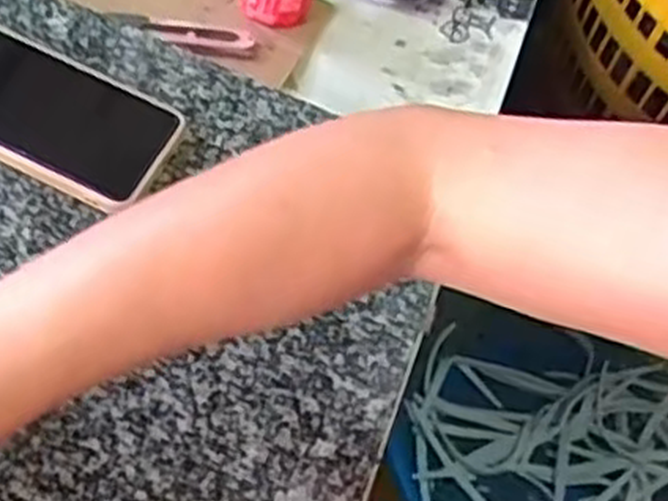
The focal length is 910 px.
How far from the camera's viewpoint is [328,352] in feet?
1.513

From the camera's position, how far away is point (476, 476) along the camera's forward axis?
1097mm

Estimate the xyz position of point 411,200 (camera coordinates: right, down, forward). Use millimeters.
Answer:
(27, -18, 330)

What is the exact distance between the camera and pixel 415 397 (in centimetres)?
111.1

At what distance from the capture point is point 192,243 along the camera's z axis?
0.313m

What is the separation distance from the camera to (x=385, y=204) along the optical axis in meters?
0.328

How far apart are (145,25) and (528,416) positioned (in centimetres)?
74.9

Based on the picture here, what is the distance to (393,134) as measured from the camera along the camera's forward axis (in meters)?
0.345

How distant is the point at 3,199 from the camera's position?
462 mm

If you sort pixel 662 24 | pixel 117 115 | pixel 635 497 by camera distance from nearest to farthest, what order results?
pixel 117 115 < pixel 662 24 < pixel 635 497

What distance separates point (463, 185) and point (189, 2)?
1.126ft

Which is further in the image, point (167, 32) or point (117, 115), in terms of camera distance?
point (167, 32)

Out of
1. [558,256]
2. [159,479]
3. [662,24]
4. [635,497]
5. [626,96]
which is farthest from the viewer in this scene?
[635,497]

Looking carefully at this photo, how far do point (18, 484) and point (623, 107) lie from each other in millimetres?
608

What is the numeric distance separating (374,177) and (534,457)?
0.875 metres

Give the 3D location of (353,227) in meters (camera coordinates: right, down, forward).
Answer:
(0.007, -0.008, 0.329)

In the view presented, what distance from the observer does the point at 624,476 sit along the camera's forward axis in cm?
112.4

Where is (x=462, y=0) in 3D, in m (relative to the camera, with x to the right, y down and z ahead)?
(0.088, -0.173, 0.649)

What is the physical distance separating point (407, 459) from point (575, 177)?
805mm

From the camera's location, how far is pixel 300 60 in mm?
591

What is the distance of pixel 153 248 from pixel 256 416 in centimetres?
14.9

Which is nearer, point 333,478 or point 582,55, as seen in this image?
point 333,478
